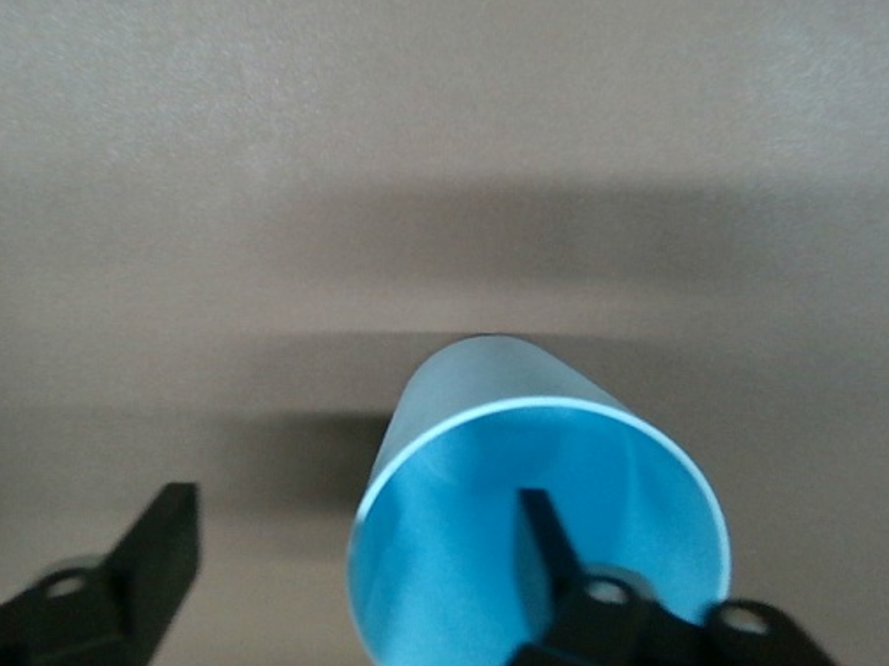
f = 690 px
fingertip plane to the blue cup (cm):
1.9
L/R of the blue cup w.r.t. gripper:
right
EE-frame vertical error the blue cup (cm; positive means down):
+2.2
